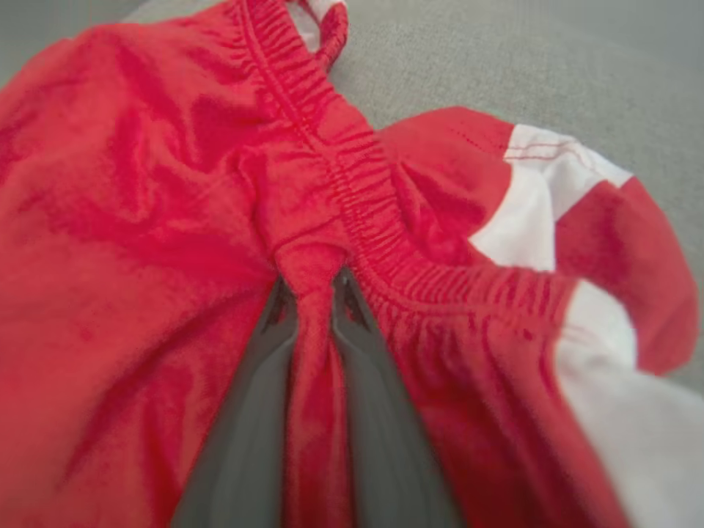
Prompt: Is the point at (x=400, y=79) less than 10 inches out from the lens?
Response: yep

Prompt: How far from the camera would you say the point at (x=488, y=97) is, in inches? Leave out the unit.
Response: 6.8

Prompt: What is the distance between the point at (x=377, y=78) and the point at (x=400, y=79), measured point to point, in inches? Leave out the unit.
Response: 0.4

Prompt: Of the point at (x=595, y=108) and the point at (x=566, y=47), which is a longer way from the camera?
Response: point at (x=566, y=47)

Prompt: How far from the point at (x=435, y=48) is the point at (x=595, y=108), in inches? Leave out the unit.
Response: 3.3

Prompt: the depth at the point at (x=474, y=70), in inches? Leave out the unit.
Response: 7.3

